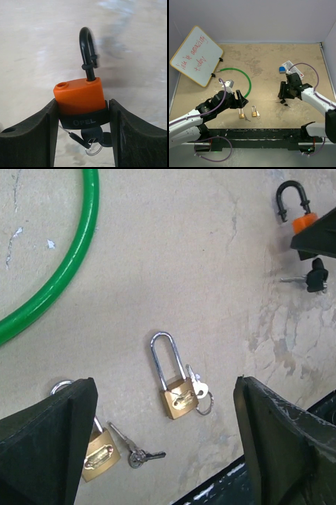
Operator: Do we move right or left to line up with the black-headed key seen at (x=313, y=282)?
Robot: Right.
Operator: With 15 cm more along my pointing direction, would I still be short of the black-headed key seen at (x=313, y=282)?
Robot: Yes.
